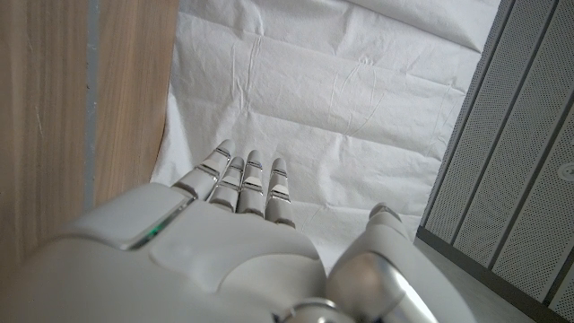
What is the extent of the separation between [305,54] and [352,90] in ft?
0.53

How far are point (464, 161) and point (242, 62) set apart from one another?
1409 mm

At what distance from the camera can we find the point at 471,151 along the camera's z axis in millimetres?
1181

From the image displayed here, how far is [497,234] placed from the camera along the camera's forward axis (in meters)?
1.01

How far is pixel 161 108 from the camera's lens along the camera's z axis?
1.537 ft

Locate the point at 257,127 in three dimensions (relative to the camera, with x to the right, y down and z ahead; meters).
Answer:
(-0.069, -0.097, 0.541)

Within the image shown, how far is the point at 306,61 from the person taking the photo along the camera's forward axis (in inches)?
20.84

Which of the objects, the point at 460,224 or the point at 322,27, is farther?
the point at 460,224

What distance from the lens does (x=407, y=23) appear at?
1.813 feet

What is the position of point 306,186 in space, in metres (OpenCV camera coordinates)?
(0.071, 0.056, 0.605)

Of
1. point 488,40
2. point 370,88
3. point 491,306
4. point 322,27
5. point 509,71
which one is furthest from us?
point 488,40

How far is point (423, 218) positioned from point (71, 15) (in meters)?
1.75

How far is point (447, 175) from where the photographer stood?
4.226ft

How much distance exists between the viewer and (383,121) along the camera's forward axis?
60.3 centimetres

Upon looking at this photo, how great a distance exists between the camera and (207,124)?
1.698 ft

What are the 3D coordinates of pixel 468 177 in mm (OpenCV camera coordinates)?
(1095, 60, 1172)

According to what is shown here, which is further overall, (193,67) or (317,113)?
(317,113)

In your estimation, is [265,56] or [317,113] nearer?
[265,56]

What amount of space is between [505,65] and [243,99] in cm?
149.2

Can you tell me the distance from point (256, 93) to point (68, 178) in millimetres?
387

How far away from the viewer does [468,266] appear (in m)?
1.10

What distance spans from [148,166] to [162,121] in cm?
10.7

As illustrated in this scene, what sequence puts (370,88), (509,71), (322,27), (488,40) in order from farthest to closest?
(488,40), (509,71), (370,88), (322,27)
